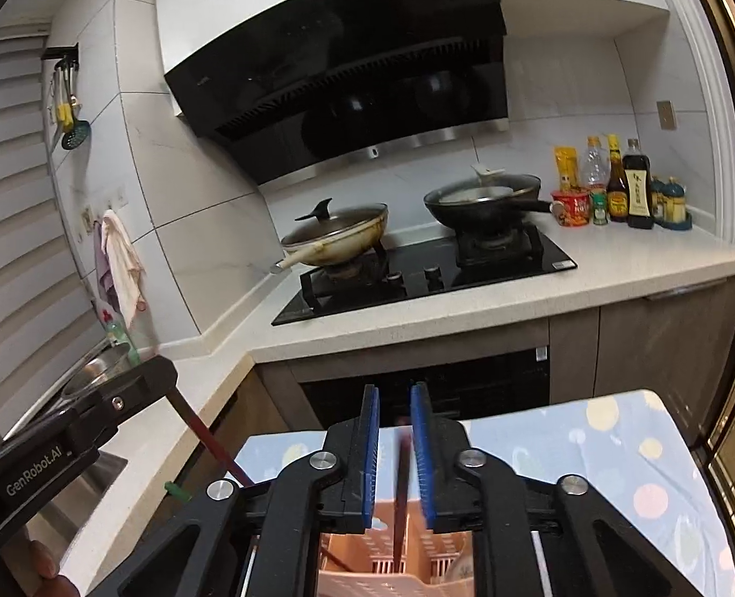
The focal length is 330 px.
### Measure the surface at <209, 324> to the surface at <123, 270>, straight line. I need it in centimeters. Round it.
29 centimeters or so.

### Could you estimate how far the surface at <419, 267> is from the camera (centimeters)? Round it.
It's about 90 centimeters away.

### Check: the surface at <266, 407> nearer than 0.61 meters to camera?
no

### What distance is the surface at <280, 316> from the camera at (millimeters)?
Around 865 millimeters.

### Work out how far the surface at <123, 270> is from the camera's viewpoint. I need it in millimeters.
I'd estimate 706 millimeters.

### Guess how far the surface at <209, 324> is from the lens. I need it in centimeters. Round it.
83 centimeters.

